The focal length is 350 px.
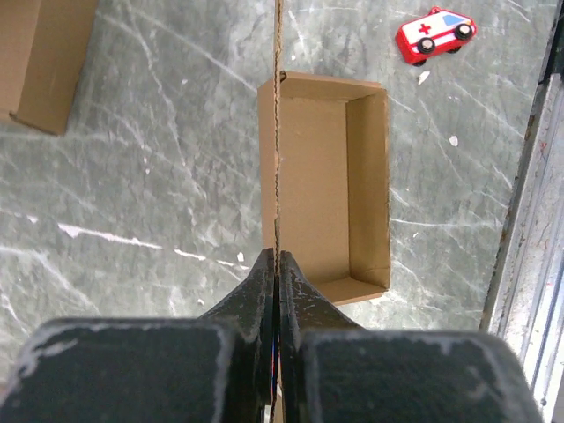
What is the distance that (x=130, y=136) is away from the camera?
12.99 inches

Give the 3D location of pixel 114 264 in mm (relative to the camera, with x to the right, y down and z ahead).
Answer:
(-161, 49, 331)

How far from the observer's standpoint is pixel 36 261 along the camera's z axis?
32.7cm

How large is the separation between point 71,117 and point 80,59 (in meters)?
0.06

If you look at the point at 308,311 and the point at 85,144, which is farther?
the point at 85,144

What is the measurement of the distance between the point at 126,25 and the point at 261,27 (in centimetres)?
12.9

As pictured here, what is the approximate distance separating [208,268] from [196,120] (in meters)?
0.14

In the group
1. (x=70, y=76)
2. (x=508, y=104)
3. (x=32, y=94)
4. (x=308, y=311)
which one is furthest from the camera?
(x=508, y=104)

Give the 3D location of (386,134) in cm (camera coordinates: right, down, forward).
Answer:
(8.8, -6.6, 28.8)

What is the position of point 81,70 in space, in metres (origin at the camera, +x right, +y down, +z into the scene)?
(-0.191, -0.137, 0.326)

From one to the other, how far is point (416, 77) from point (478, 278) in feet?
0.70

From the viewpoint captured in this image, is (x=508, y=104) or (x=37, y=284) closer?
(x=37, y=284)

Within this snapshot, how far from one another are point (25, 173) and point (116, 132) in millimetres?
95

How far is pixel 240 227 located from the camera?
33.7cm

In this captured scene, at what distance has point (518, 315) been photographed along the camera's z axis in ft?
1.16

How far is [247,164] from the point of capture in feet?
1.10

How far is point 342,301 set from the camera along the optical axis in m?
0.29

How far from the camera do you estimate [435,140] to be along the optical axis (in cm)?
34.7

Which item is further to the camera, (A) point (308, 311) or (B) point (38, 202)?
(B) point (38, 202)

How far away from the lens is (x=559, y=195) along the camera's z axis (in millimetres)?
354

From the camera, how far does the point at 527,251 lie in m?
0.35

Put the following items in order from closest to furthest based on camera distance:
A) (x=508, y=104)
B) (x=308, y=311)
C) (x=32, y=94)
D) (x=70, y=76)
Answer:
1. (x=308, y=311)
2. (x=32, y=94)
3. (x=70, y=76)
4. (x=508, y=104)
